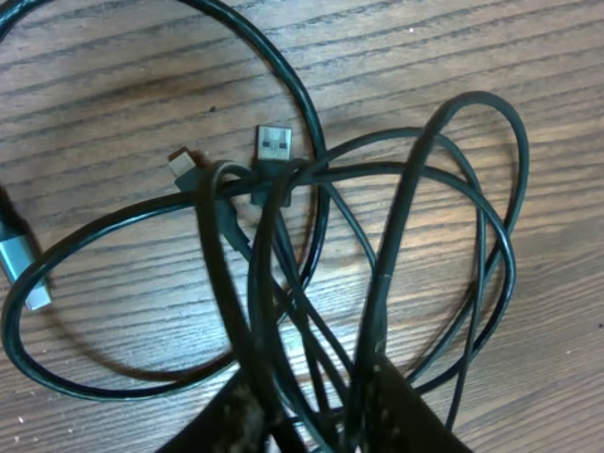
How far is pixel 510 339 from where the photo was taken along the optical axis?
22.3 cm

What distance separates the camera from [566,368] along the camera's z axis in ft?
0.797

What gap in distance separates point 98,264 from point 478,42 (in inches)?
6.78

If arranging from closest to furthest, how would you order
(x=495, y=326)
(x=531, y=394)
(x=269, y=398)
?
(x=269, y=398)
(x=495, y=326)
(x=531, y=394)

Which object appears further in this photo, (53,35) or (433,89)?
(433,89)

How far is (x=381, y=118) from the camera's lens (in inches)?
6.36

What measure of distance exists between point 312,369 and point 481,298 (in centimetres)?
9.2

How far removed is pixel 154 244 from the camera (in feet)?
0.532

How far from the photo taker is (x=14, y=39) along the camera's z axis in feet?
0.426

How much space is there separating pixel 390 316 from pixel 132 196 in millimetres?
128

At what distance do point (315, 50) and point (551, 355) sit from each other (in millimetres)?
221

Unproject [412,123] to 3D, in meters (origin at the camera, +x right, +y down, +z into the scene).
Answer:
(0.045, -0.042, 0.165)

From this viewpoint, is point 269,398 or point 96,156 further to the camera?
point 96,156

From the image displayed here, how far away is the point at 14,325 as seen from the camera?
6.17 inches

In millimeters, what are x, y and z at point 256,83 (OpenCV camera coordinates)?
(-16, -51, 148)

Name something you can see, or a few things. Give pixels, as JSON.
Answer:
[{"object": "cables", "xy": [390, 252]}]

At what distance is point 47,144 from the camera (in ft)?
0.466

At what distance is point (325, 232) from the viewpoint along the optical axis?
17.2cm
